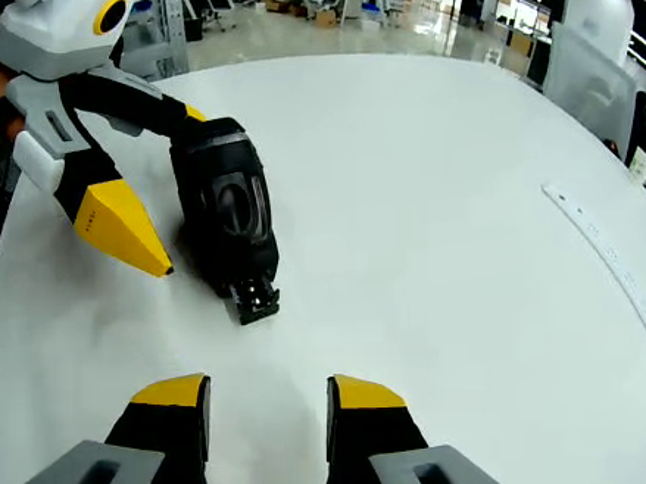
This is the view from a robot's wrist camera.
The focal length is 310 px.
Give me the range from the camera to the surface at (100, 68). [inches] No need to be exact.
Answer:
6
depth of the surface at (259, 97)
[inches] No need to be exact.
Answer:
15
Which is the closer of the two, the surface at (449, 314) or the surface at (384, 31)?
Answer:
surface at (449, 314)
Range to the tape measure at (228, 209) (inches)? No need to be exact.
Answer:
6
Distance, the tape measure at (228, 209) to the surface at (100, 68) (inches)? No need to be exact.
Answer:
6
